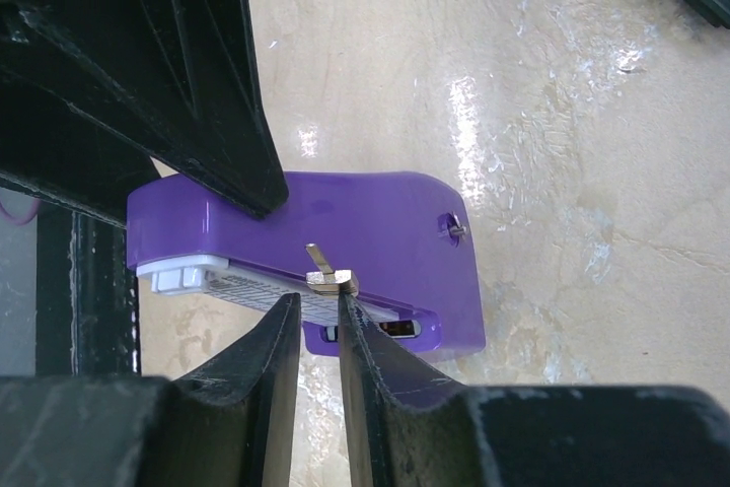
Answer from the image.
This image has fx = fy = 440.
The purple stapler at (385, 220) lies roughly 6.2 cm from the fingertips.
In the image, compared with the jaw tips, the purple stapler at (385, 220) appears higher.
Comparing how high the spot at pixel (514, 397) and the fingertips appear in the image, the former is lower.
